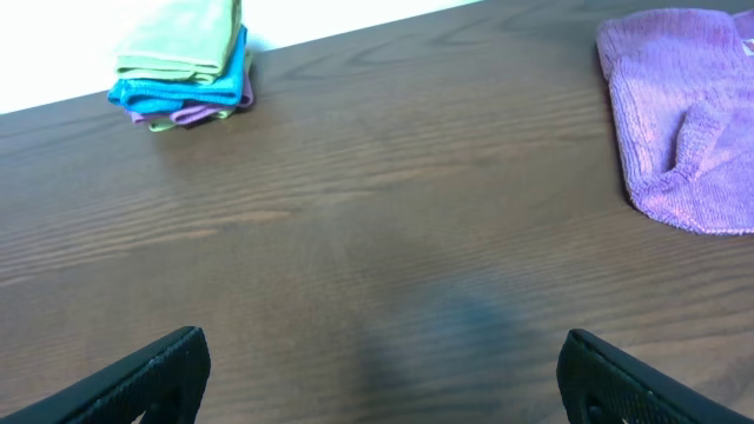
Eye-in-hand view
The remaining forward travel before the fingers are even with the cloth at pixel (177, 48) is 34 cm.
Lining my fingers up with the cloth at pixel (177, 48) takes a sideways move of 20 cm left.
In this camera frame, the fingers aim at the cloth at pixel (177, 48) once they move up.
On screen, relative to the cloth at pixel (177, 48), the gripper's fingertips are lower.
